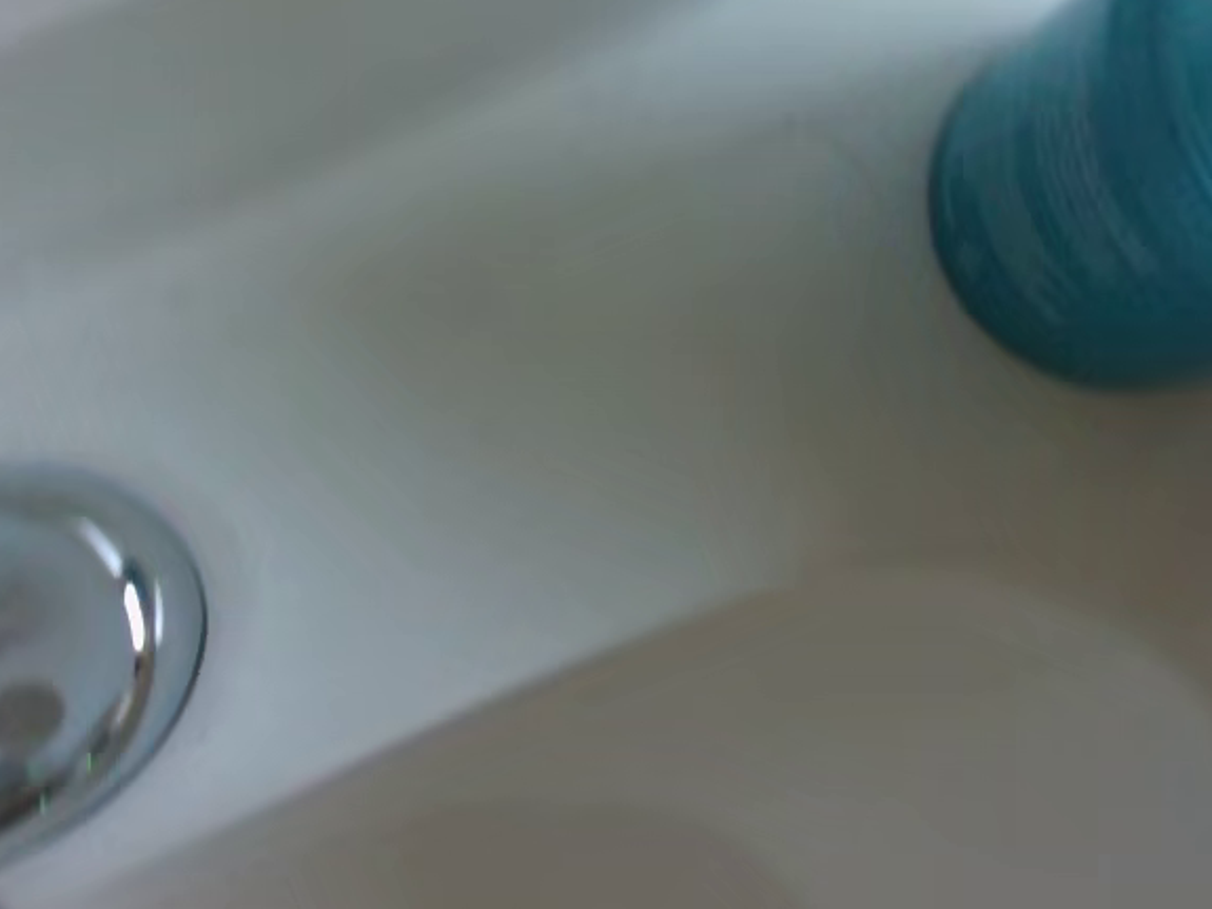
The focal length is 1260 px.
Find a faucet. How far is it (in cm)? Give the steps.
Position in the image: (45, 614)
Endpoints: (45, 467), (45, 840)
Size in pixels = 840 - 467 = 373 px
Real size ≈ 5.2 cm
Depth = focal length × real size / size in pixels = 1260 × 5.2 / 373 = 17.6 cm
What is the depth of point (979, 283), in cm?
19.6
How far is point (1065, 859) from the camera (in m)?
0.197
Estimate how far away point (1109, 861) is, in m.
0.197
